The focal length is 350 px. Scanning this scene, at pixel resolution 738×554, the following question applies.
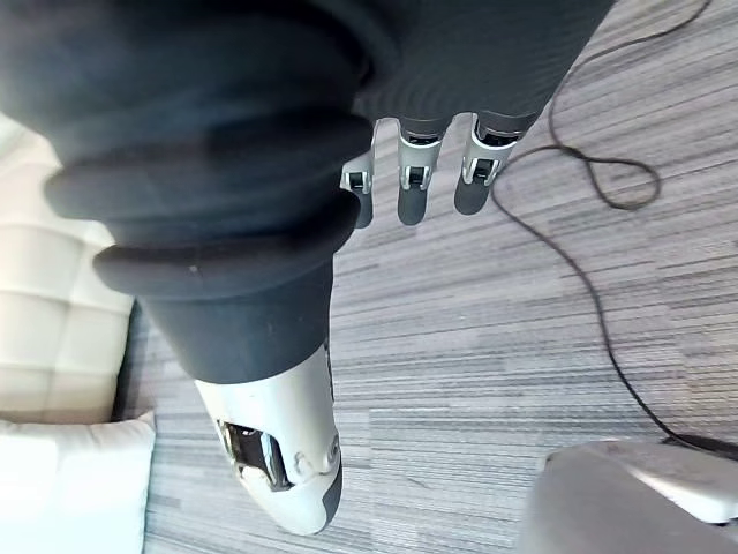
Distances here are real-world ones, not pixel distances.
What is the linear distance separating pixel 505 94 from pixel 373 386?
24.44 inches

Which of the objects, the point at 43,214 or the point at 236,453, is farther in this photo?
the point at 43,214

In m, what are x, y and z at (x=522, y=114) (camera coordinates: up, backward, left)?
(0.050, -0.100, -0.047)

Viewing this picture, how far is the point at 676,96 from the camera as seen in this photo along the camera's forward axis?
55.3 centimetres

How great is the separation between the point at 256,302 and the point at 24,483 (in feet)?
3.563

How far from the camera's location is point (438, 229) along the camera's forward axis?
0.671 m

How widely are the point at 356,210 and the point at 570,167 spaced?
682 millimetres

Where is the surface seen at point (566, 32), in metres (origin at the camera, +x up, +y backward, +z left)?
(0.050, -0.068, -0.040)

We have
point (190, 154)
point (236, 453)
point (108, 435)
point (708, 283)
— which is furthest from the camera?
point (108, 435)

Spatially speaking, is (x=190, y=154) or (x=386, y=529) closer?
(x=190, y=154)

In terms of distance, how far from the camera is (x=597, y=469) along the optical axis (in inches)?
11.37

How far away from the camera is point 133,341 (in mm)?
1089

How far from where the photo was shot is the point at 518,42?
0.068 meters

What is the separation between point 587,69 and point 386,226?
1.508ft

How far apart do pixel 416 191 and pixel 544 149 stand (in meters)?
0.600

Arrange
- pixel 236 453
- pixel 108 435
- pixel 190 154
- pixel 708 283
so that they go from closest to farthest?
pixel 190 154 → pixel 236 453 → pixel 708 283 → pixel 108 435

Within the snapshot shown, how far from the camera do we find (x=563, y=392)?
522 mm

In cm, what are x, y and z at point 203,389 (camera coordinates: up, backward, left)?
(-1.8, -6.4, 2.9)

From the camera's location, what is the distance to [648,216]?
53.6 centimetres

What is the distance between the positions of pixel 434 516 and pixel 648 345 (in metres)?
0.410

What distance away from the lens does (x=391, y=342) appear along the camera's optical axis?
0.665 meters

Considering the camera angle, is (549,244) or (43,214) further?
(43,214)

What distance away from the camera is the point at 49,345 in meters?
0.943
